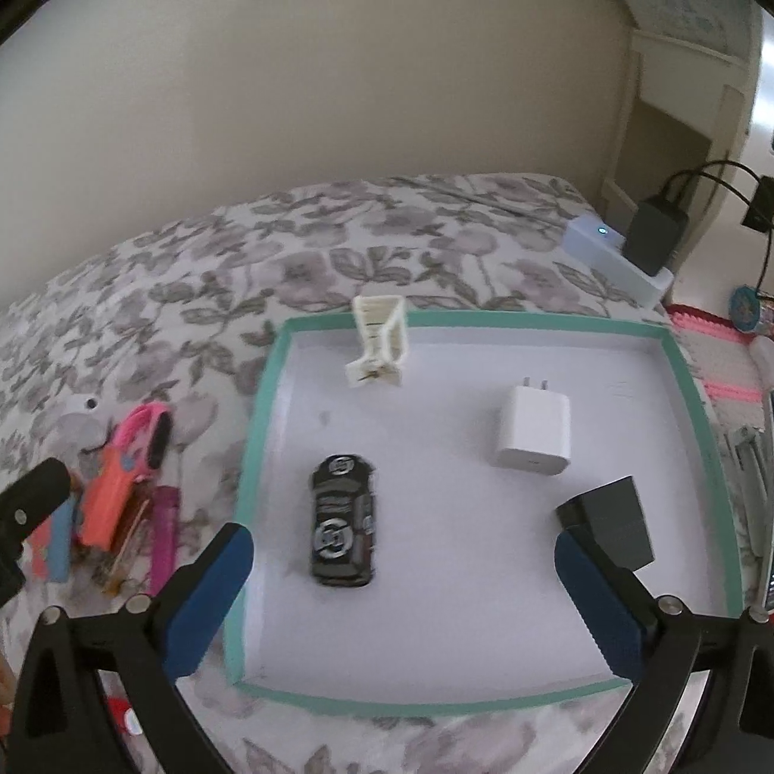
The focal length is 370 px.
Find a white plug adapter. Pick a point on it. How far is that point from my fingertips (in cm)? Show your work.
Where the fingertips would meet: pixel (403, 520), depth ≈ 12.9 cm
White plug adapter: pixel (534, 417), depth ≈ 19.7 cm
Forward = object depth − fingertip depth = 19.7 − 12.9 = 6.8 cm
Right of the fingertips ≈ 7.5 cm
Down from the fingertips ≈ -3.8 cm
Distance = √(forward² + right² + down²) = √(6.8² + 7.5² + (-3.8)²) = 10.8 cm
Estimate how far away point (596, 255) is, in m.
0.293
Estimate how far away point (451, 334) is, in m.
0.253
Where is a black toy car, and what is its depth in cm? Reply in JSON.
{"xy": [342, 533], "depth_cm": 17.0}
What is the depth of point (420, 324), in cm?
24.7
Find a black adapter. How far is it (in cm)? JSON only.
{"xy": [657, 227], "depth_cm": 22.2}
